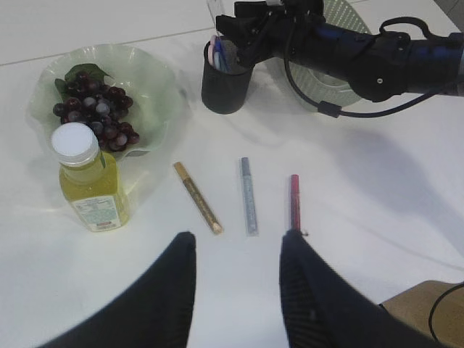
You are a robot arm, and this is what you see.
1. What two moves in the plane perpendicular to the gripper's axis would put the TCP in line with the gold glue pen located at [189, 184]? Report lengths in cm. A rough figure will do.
Shift 7 cm left and 16 cm down.
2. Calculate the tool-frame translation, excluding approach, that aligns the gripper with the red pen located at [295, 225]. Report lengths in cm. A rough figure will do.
It's 9 cm right and 21 cm down.
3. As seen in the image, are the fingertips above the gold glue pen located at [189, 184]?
No.
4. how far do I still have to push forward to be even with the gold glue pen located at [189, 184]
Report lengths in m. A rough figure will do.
Around 0.40 m to go.
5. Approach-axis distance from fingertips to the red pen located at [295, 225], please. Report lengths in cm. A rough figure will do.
About 37 cm.
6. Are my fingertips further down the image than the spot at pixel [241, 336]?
No.
